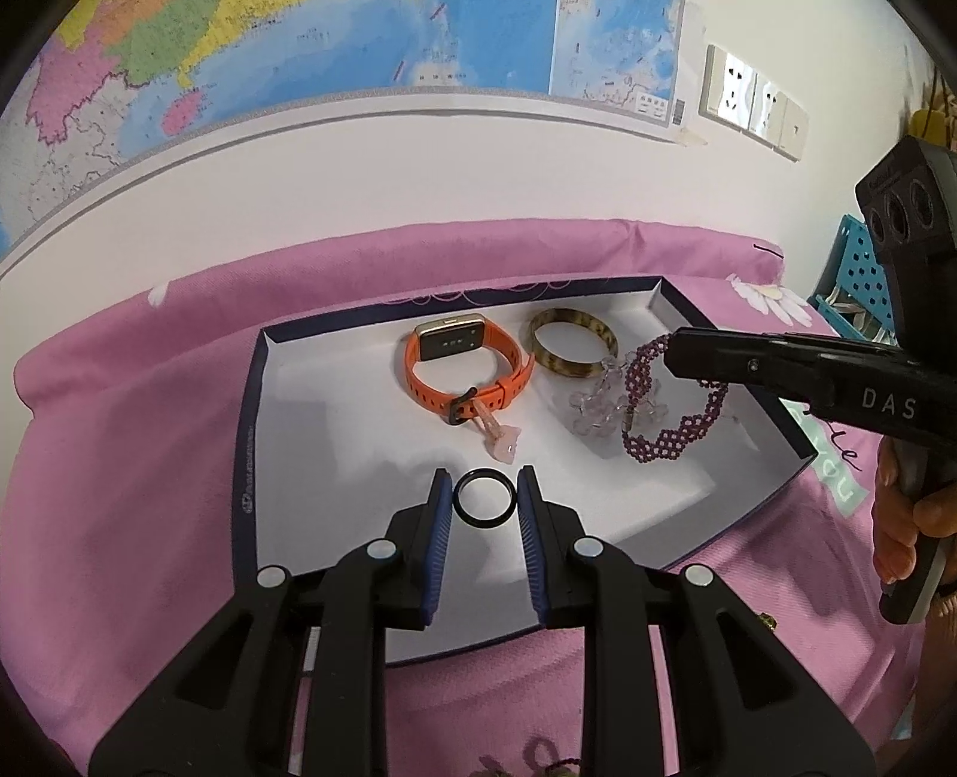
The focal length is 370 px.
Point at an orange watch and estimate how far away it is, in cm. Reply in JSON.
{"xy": [440, 338], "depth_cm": 21.1}
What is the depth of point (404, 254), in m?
0.264
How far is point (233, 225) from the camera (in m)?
0.214
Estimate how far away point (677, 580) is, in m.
0.067
